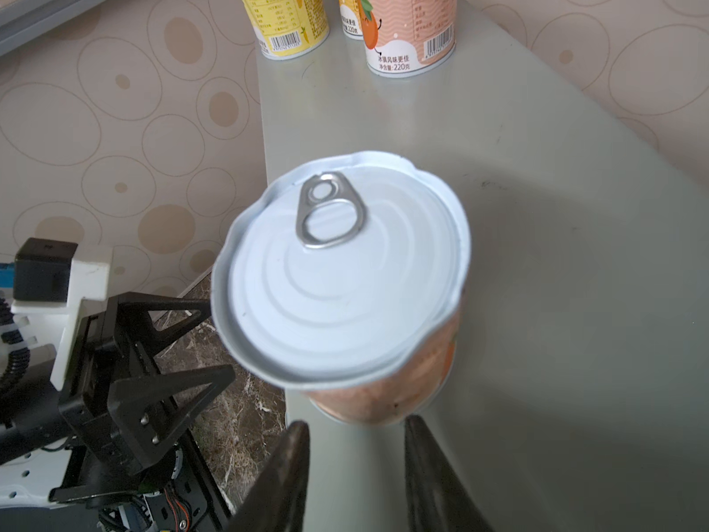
[request] Tell me the distance from the camera to point (606,498). [centimetres] Answer in a sentence.
[reply] Looking through the camera, point (606,498) is about 9.2 cm away.
[request] Can you tell how far point (234,463) is from the camera? [centimetres] Answer in a sentence.
[reply] Point (234,463) lies at roughly 45.3 cm from the camera.
[request] Which is farther out, point (79,80) or point (476,178)? Answer in a sentence.
[reply] For point (79,80) versus point (476,178), the deeper object is point (79,80).
[request] What distance separates point (451,430) from the camera? [centimetres] Answer in a sentence.
[reply] Seen from the camera, point (451,430) lies at a depth of 11.0 cm.
[request] how far behind point (411,328), depth-wise, is point (101,162)? [centimetres] Answer in a sentence.
[reply] Depth-wise, point (101,162) exceeds point (411,328) by 40.9 cm.
[request] Find the real distance, not the image one, between point (411,328) and point (476,178). [centimetres] Answer in a sentence.
[reply] From point (411,328) to point (476,178) it is 12.6 cm.
